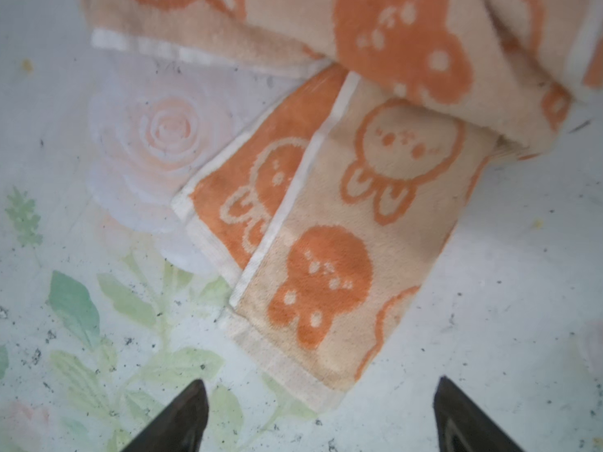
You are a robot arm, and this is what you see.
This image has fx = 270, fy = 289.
Pick the farther one: point (258, 217) or point (38, 332). Point (38, 332).
Of point (52, 150) and point (550, 195), which has the smaller depth? Point (550, 195).
Find the distance between point (5, 207) and the camera. Answer in metres. 0.186 metres.
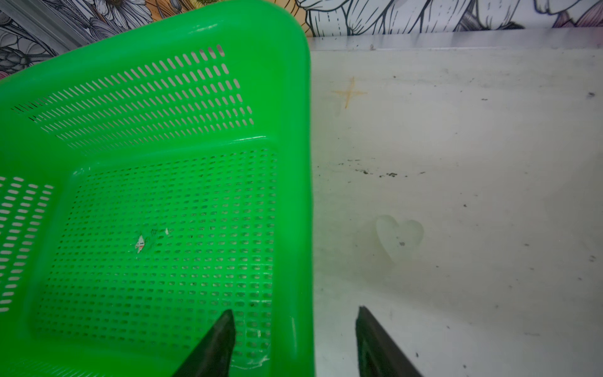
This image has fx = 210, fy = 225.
Pick the farther one: point (99, 12) or point (504, 303). Point (99, 12).
Of point (156, 123) and point (400, 252), which has the smaller depth? Point (400, 252).
Find the distance between point (154, 227) and the camera. Answer in metres. 0.221 metres.
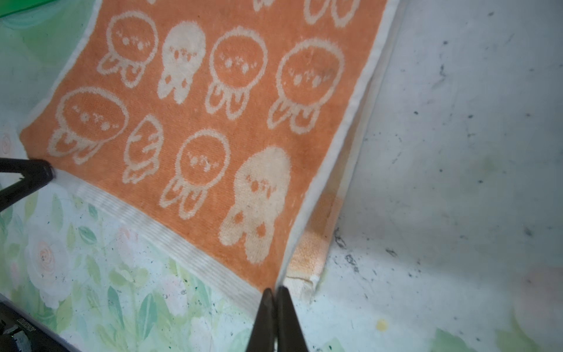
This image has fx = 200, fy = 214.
Of point (353, 256) and point (109, 138), which has the smaller depth? Point (353, 256).
Find the distance between point (208, 179) and the camera. Answer in metres. 0.157 metres.
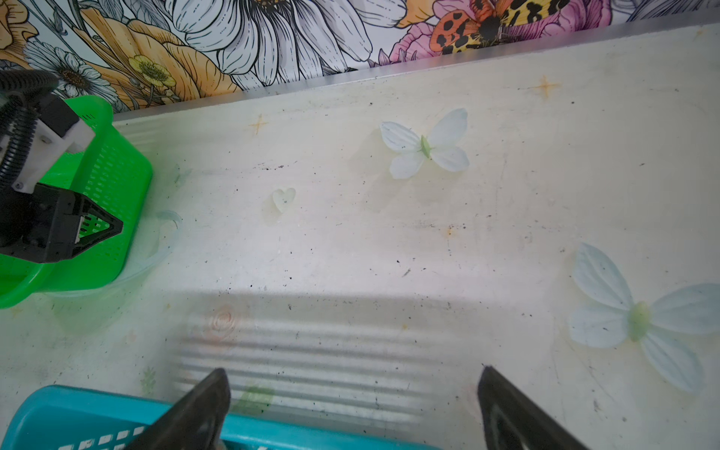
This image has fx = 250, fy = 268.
Of point (56, 222) and point (147, 269), which has the smaller depth? Point (56, 222).
Find the distance between point (145, 60) and the camera. Answer in metres. 0.413 metres.
